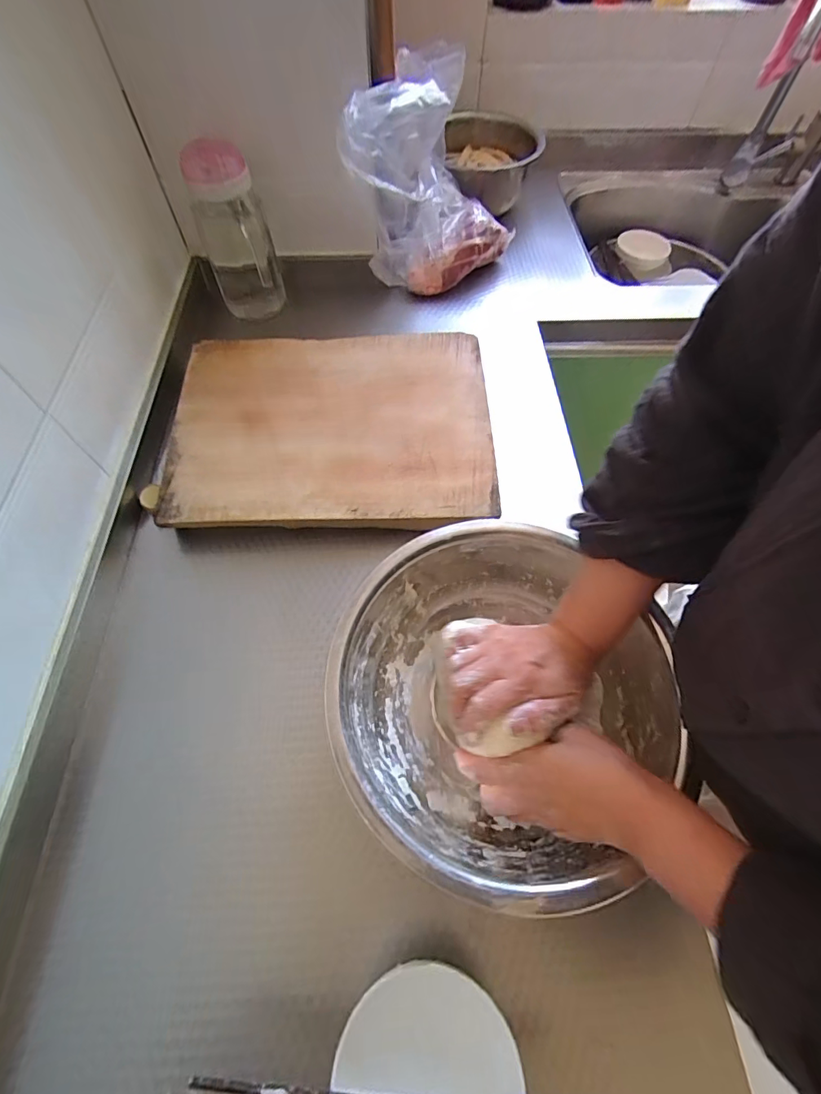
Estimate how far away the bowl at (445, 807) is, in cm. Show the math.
Endpoints: (511, 524), (511, 916)
True size ≈ 34.8 cm
Size in pixels = 916 − 524 = 392 px
Focal length ≈ 450 px
Depth = focal length × true size / size in pixels = 450 × 34.8 / 392 = 39.9 cm
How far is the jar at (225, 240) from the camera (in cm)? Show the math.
Endpoints: (201, 137), (264, 319)
True size ≈ 26.2 cm
Size in pixels = √((264 − 201)² + (319 − 137)²) = 193 px
Depth = focal length × true size / size in pixels = 450 × 26.2 / 193 = 61.1 cm
